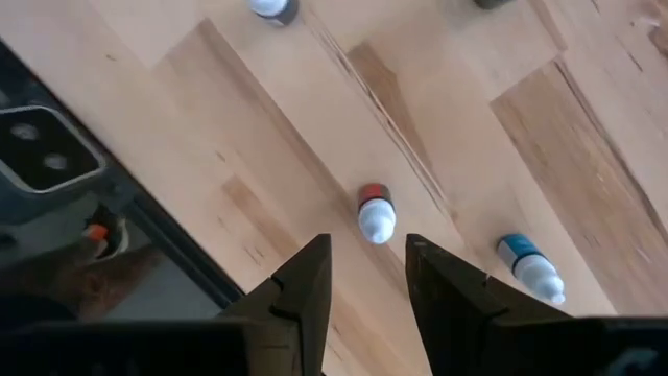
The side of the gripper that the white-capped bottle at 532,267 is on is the right.
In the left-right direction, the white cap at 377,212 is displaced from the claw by 7 millimeters to the right.
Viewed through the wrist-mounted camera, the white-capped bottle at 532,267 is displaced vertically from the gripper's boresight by 40 millimeters down.
